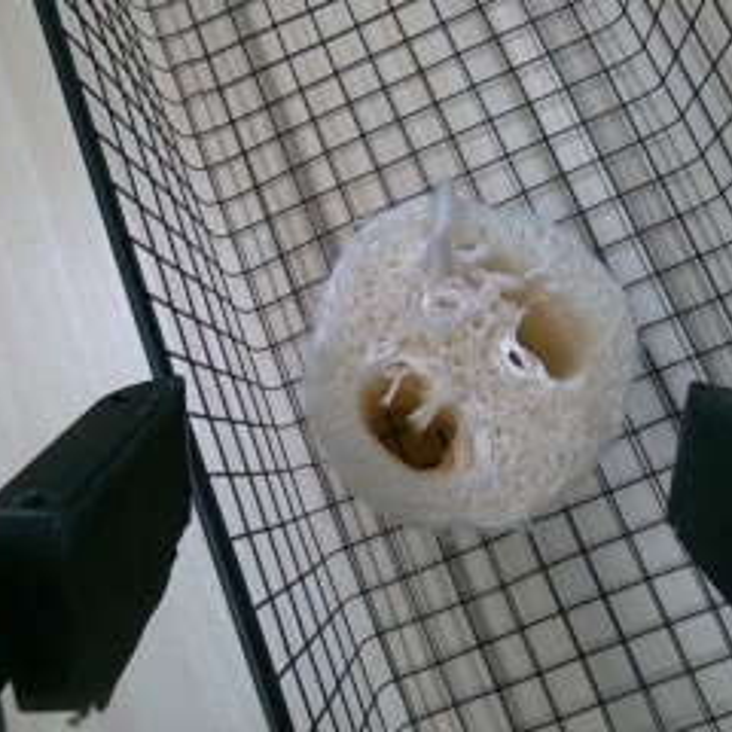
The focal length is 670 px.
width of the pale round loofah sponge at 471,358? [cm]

5.8 centimetres

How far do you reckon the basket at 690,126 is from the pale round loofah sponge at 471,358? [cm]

13.3 centimetres

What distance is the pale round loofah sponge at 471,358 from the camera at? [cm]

11.9 centimetres

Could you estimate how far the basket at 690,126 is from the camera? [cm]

19.9 centimetres

